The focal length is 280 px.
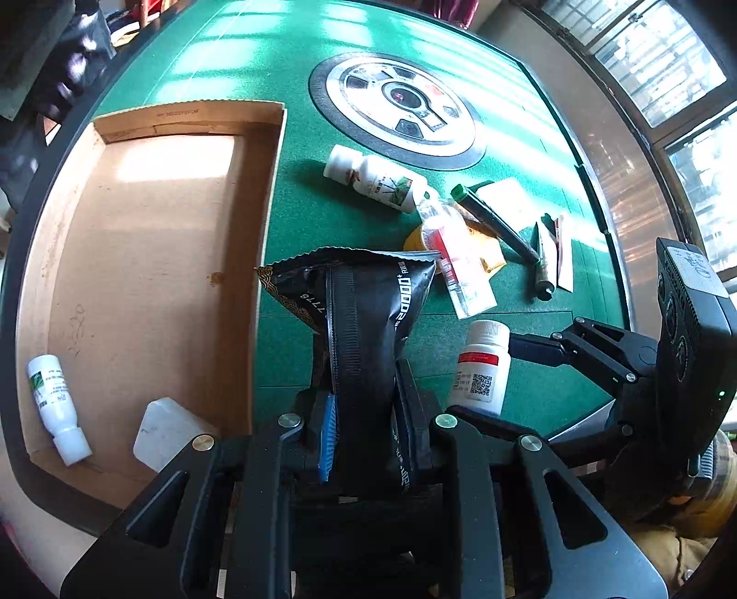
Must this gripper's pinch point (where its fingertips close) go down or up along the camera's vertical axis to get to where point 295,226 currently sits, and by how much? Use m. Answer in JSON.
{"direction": "up", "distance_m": 0.089}

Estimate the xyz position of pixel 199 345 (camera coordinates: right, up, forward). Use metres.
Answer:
(-0.107, -0.028, 0.157)

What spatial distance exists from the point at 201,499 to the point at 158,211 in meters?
0.20

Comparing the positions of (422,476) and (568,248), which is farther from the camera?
(568,248)

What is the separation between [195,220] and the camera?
17.0 centimetres

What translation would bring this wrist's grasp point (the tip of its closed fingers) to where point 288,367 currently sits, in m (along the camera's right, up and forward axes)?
(-0.050, -0.007, 0.044)

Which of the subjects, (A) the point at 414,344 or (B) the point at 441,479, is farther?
(A) the point at 414,344

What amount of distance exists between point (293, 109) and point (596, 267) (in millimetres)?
438

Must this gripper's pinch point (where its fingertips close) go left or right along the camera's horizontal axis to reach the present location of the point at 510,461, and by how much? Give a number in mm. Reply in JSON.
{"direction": "right", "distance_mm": 43}

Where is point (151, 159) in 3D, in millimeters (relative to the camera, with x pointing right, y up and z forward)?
(-181, 120, 164)

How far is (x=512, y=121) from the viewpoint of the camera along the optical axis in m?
0.33

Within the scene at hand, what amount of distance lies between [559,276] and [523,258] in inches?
2.40

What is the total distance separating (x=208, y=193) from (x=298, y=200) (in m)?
0.07

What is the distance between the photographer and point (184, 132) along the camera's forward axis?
17.8 cm

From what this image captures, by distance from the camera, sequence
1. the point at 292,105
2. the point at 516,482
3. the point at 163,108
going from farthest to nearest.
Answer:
the point at 292,105, the point at 163,108, the point at 516,482

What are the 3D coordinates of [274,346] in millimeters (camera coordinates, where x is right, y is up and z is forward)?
(-59, -28, 175)

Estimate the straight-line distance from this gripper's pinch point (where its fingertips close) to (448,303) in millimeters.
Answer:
115

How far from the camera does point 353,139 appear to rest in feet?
0.76

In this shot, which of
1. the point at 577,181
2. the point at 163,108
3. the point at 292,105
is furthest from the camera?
the point at 577,181

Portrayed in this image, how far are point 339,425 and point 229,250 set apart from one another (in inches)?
5.48

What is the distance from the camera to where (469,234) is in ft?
0.65

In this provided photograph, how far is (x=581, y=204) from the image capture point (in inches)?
13.35

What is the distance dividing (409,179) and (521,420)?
23.1 cm

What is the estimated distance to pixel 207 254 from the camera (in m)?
0.17

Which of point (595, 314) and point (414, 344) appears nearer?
point (414, 344)

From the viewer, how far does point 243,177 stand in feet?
0.61

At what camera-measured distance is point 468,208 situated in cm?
19.5
